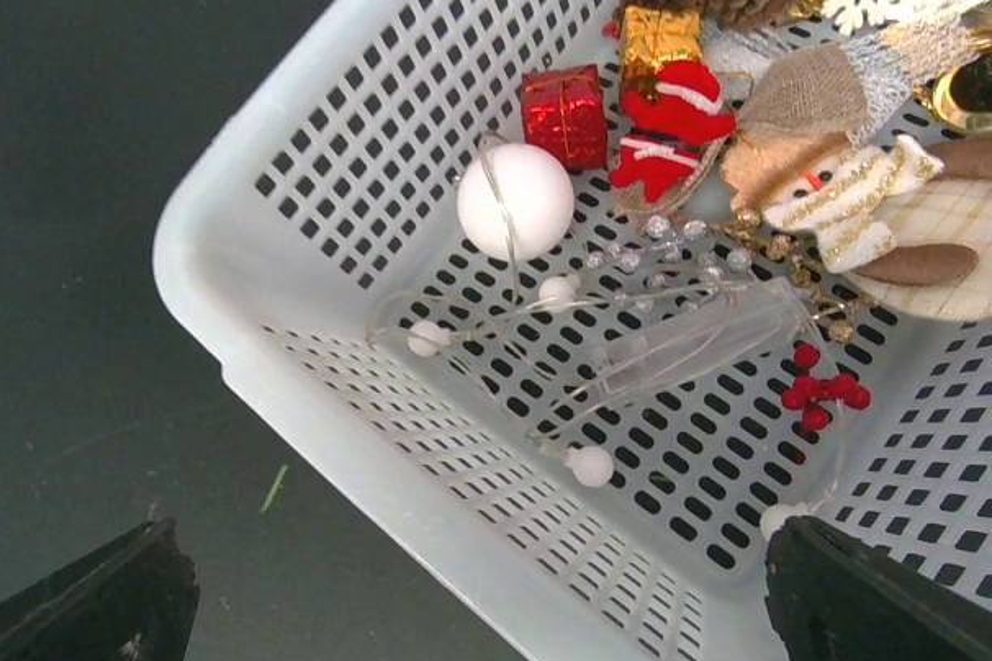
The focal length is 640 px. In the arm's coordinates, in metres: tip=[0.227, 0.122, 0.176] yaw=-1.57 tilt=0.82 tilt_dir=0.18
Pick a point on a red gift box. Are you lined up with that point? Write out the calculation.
Red gift box: at (563, 112)
Where the gripper would land if lowered straight down: (533, 556)
Gap right in the image ≈ 0.014 m
Gap up in the image ≈ 0.172 m
Image right, in the arm's axes = (cos(yaw), sin(yaw)) = (cos(-1.57), sin(-1.57)) = (0.001, -1.000)
Image up, in the arm's axes = (-sin(yaw), cos(yaw)) = (1.000, 0.001)
Move = gap right × image right + gap up × image up = 0.014 × (0.001, -1.000) + 0.172 × (1.000, 0.001) = (0.172, -0.014) m
Goal = tip + move = (0.227, 0.122) + (0.172, -0.014) = (0.399, 0.108) m
Length of the move = √(0.172² + (-0.014)²) = 0.173 m
Lined up (within 0.02 m)? 0.173 ≥ 0.02, so no
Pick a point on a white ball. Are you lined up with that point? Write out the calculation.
White ball: at (514, 202)
Where the gripper would land if lowered straight down: (533, 556)
Gap right in the image ≈ -0.007 m
Gap up in the image ≈ 0.130 m
Image right, in the arm's axes = (cos(yaw), sin(yaw)) = (cos(-1.57), sin(-1.57)) = (0.001, -1.000)
Image up, in the arm's axes = (-sin(yaw), cos(yaw)) = (1.000, 0.001)
Move = gap right × image right + gap up × image up = -0.007 × (0.001, -1.000) + 0.130 × (1.000, 0.001) = (0.130, 0.007) m
Goal = tip + move = (0.227, 0.122) + (0.130, 0.007) = (0.357, 0.129) m
Length of the move = √(0.130² + 0.007²) = 0.130 m
Lined up (within 0.02 m)? 0.130 ≥ 0.02, so no
